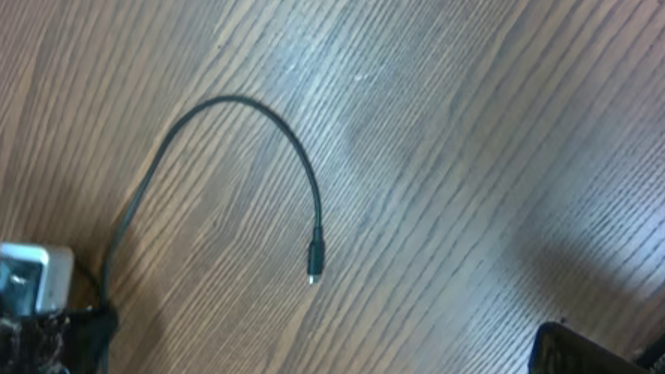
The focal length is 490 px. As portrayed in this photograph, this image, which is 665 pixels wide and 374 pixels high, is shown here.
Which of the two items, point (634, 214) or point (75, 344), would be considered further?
point (634, 214)

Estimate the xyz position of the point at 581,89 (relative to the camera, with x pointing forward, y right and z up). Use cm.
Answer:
(31.5, 15.6, 6.2)

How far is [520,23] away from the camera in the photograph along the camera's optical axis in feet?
1.02

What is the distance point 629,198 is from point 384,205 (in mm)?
156

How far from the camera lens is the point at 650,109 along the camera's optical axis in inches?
12.30

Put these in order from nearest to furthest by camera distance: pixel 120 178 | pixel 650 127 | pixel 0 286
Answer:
pixel 0 286
pixel 650 127
pixel 120 178

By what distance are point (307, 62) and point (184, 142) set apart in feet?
0.36

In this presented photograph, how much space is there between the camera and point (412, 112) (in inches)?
13.08

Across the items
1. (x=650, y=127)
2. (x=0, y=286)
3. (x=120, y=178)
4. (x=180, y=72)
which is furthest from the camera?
(x=120, y=178)

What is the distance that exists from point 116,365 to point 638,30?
1.511ft

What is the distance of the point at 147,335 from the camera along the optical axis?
0.40 meters

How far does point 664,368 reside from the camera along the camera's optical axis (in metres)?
0.32

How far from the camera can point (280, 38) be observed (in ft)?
1.09

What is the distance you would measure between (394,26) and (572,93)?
121 mm

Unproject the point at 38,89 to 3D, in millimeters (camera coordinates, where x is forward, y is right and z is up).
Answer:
(367, -235, 78)

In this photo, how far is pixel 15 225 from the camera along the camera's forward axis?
396 millimetres

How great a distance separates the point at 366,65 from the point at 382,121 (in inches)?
1.58

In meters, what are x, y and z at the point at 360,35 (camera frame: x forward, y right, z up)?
(0.326, 0.018, 0.103)

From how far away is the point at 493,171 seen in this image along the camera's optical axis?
333mm

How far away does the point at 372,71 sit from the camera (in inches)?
12.99

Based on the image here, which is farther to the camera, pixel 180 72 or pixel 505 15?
pixel 180 72

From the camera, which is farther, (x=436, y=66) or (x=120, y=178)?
(x=120, y=178)

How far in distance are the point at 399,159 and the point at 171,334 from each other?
23.4 cm
